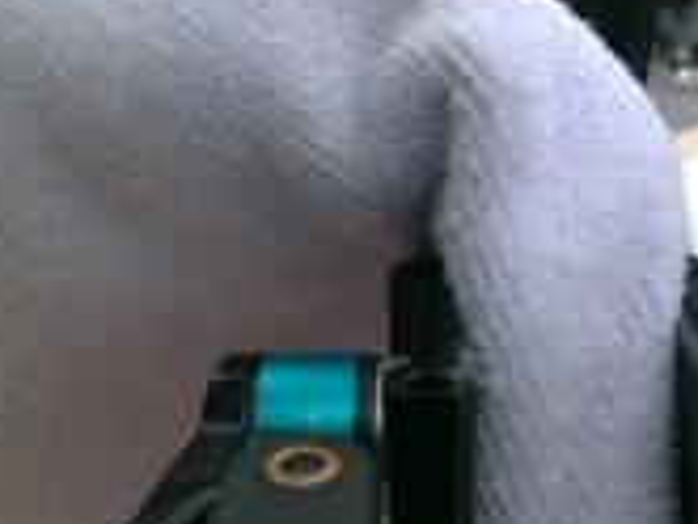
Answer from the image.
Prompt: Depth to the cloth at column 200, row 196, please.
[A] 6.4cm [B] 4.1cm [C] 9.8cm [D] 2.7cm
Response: C

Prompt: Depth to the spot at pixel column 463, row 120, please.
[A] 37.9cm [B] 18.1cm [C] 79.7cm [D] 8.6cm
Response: D

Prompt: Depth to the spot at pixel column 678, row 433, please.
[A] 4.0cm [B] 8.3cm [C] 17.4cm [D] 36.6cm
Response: B

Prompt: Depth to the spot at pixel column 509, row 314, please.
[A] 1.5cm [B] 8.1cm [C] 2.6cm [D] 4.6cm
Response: B

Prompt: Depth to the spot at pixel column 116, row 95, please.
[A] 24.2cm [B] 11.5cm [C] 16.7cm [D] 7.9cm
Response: B

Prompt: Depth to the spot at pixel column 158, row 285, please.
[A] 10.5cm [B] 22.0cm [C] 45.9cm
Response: A

